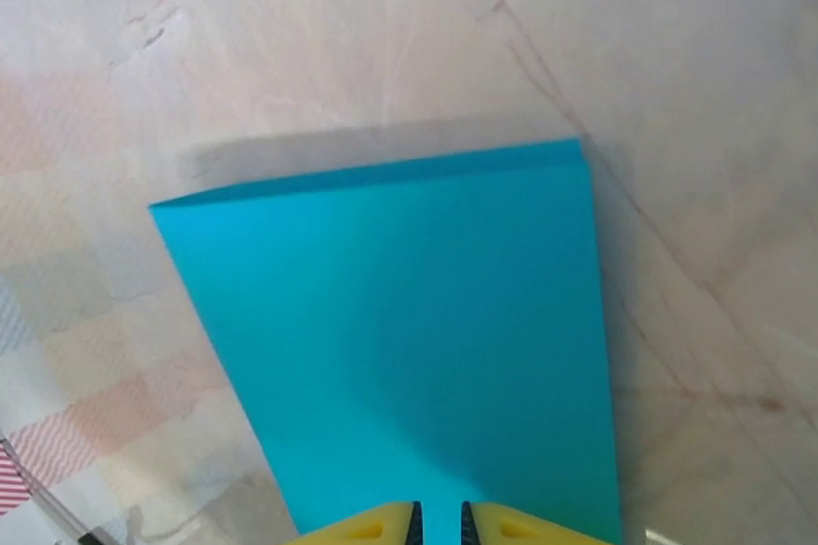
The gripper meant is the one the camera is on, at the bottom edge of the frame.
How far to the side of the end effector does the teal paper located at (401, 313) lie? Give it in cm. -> Left by 0.7 centimeters
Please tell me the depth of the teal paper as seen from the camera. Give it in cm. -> Around 9.2 centimeters
